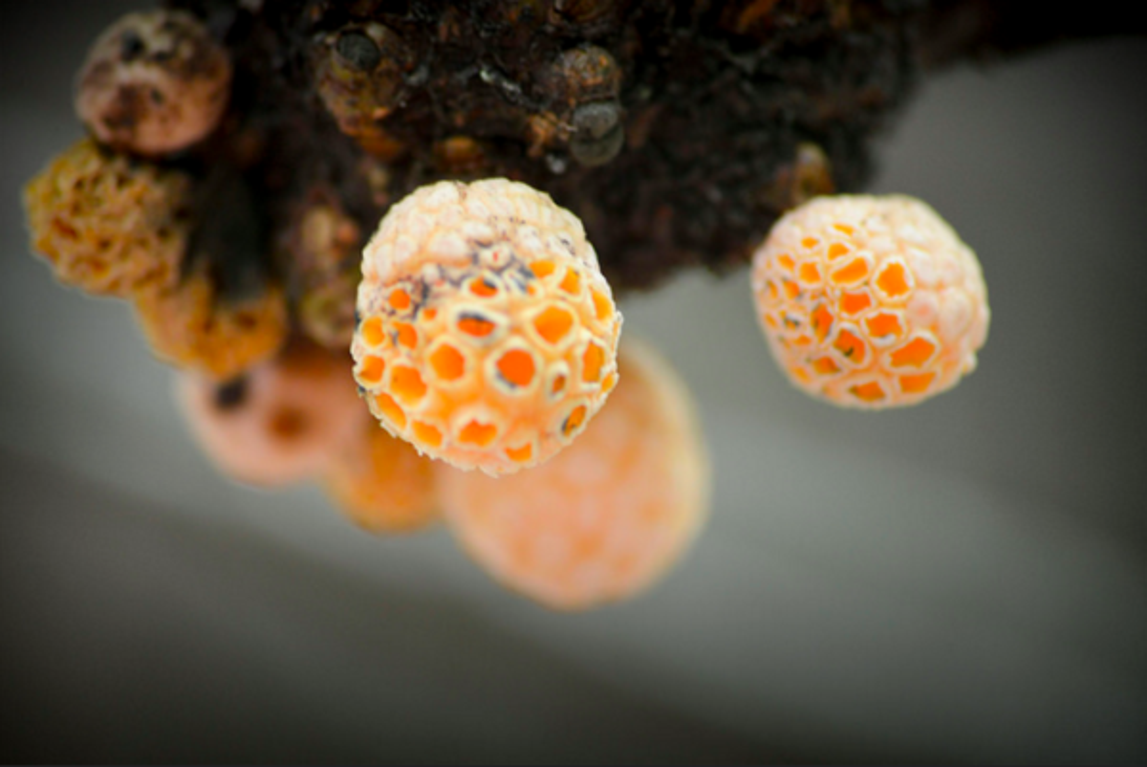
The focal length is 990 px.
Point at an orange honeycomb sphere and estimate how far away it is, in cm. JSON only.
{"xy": [482, 326], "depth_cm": 6.8}
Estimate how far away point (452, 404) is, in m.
0.07
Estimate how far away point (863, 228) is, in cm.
8.4
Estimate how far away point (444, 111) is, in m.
0.09
